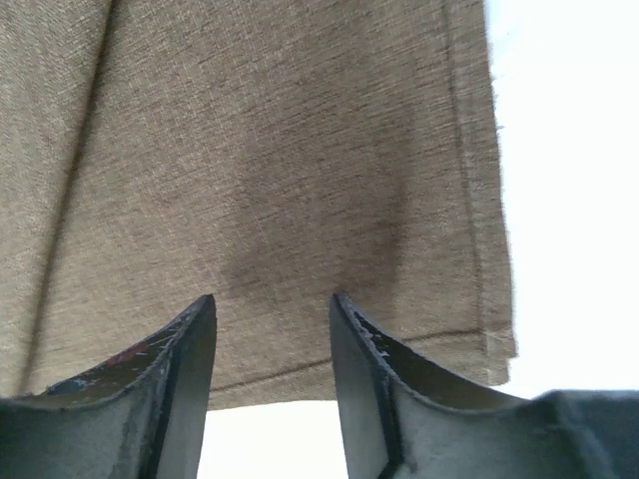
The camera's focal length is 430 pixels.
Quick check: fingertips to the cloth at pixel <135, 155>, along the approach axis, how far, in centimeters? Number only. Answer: 3.8
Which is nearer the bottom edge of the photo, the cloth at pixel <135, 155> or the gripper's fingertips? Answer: the gripper's fingertips
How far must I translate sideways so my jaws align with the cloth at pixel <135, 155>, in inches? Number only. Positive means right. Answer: -1.8
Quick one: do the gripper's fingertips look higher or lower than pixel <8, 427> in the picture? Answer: higher
